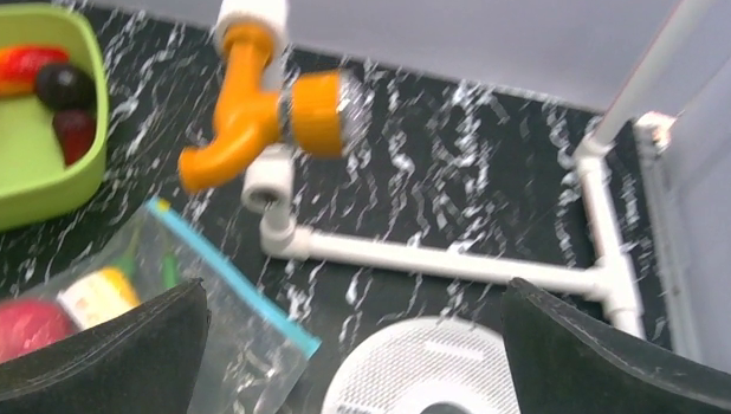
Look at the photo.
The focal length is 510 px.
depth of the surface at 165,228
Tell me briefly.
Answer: Its depth is about 54.0 cm.
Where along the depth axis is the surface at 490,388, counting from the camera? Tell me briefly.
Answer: That's 41.8 cm.
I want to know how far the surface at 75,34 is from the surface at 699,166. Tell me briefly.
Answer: Somewhere around 78.9 cm.
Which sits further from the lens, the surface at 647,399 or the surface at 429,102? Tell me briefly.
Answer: The surface at 429,102 is further.
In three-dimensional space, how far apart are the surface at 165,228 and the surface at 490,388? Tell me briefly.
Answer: Best guess: 36.1 cm.
